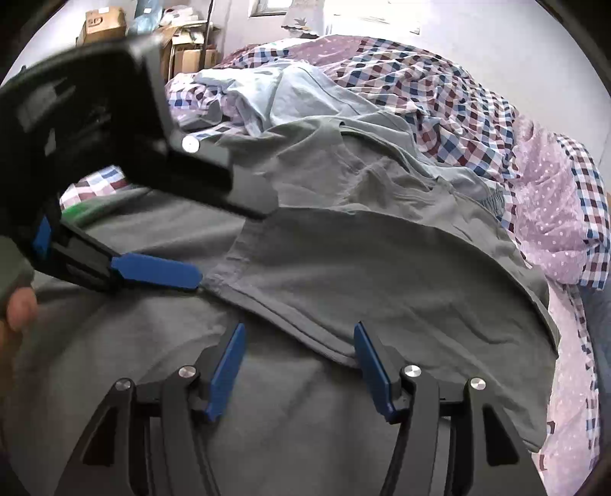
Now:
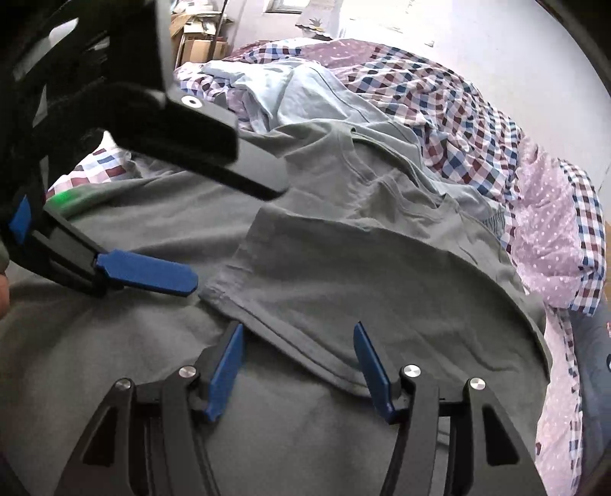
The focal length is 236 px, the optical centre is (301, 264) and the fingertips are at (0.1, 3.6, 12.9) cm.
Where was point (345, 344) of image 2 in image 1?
[337, 320]
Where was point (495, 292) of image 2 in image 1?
[491, 267]
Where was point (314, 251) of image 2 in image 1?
[306, 238]
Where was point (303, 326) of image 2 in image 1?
[297, 305]
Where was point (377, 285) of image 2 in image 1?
[366, 265]
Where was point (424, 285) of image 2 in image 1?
[416, 263]
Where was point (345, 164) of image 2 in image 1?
[335, 157]
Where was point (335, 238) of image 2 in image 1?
[325, 225]
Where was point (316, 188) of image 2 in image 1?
[307, 182]
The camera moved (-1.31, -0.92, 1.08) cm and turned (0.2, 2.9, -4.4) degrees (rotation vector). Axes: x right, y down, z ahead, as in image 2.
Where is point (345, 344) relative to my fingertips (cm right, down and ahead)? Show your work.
Match in image 1: (337, 320)
Lens distortion: small
Without the rotation = (337, 320) rotated by (-0.2, -2.9, 4.4) degrees = (320, 323)
Disparity in x = 320 - 345 = -25 px
Pixels from centre = 320 - 301 = 19 px
Depth = (focal length * move right - pixels from centre * move ahead) / disparity = (236 * (-1.31) - 19 * 1.08) / (-25) = (-309.16 - 20.52) / (-25) = -329.68 / (-25) = 13.2 cm
Right of the camera ~ 2.6 cm
Down from the camera ~ 4.7 cm
From the fingertips = (right, down, depth) - fingertips = (2.6, 4.7, 13.2) - (0.1, 3.6, 12.9) = (2.5, 1.1, 0.3) cm
Is that point where the fingertips would close? maybe
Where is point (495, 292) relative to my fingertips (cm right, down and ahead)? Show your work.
Match in image 1: (491, 267)
Lens distortion: too large to triangulate
Estimated depth ~ 13.3 cm
Right of the camera ~ 14.7 cm
Down from the camera ~ 2.1 cm
From the fingertips = (right, down, depth) - fingertips = (14.7, 2.1, 13.3) - (0.1, 3.6, 12.9) = (14.6, -1.5, 0.4) cm
Is that point where the fingertips would close? no
